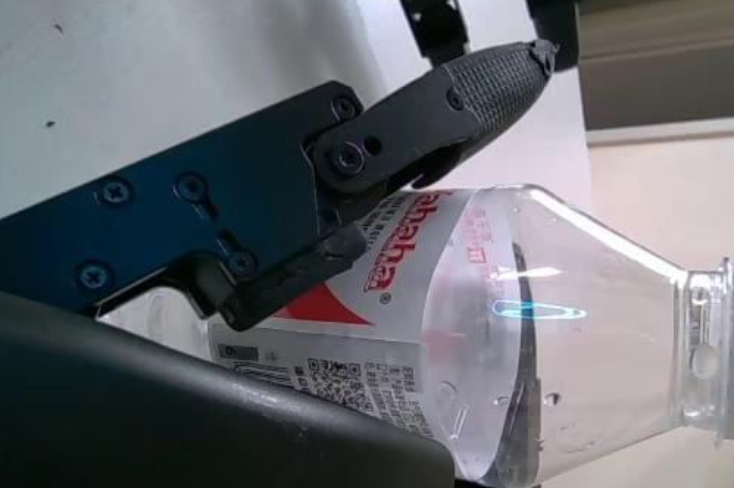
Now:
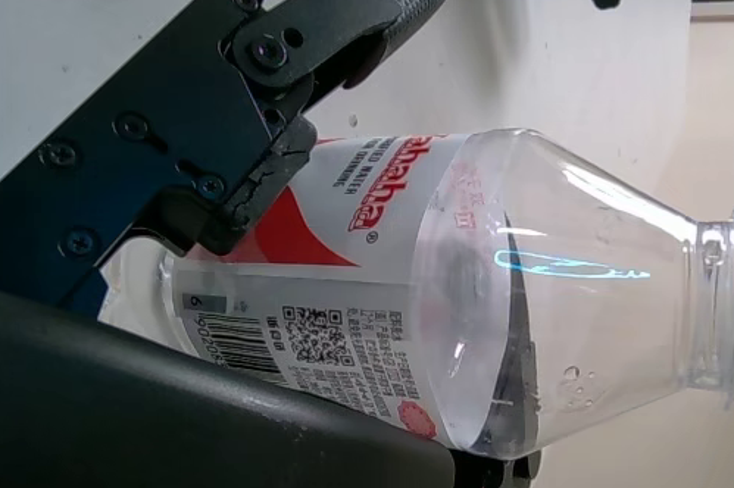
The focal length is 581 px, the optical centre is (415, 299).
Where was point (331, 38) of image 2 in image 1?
moved
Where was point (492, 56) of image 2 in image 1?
hidden
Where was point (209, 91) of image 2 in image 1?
moved
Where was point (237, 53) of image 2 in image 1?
moved
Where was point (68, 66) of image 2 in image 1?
out of view
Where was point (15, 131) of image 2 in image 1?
out of view
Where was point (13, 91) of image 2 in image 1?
out of view
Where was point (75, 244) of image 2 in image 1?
on the gripper
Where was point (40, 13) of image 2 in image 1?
out of view
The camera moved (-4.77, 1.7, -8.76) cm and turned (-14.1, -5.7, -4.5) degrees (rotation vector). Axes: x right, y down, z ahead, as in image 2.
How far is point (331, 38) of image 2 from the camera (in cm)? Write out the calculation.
Match in image 1: it moved, so can't triangulate
Depth by eye ≈ 8.5 cm
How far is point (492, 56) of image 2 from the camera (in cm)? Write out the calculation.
Match in image 1: hidden, so can't triangulate
Depth by eye ≈ 33.0 cm
